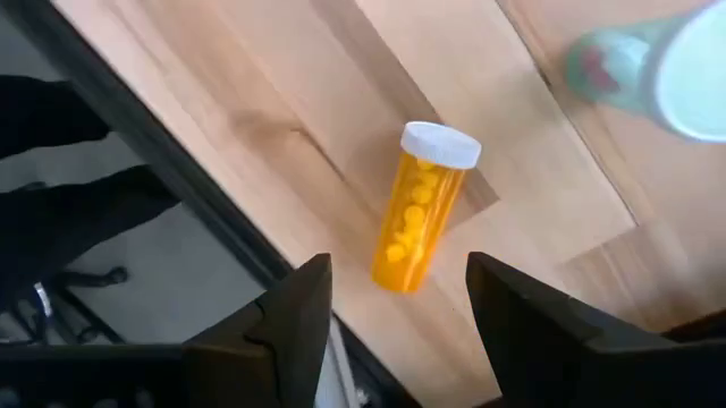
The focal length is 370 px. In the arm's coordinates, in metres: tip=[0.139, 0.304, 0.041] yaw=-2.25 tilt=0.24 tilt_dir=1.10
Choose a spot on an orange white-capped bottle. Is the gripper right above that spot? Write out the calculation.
Orange white-capped bottle: at (414, 210)
Spot straight below the gripper: (416, 229)
Gap right in the image ≈ -0.001 m
Gap up in the image ≈ 0.008 m
Image right, in the arm's axes = (cos(yaw), sin(yaw)) = (cos(-2.25), sin(-2.25)) = (-0.628, -0.778)
Image up, in the arm's axes = (-sin(yaw), cos(yaw)) = (0.778, -0.628)
Move = gap right × image right + gap up × image up = -0.001 × (-0.628, -0.778) + 0.008 × (0.778, -0.628) = (0.007, -0.004) m
Target = tip + move = (0.139, 0.304) + (0.007, -0.004) = (0.146, 0.300) m
Length of the move = √(0.007² + (-0.004)²) = 0.008 m
Lined up (within 0.02 m)? 0.008 < 0.02, so yes
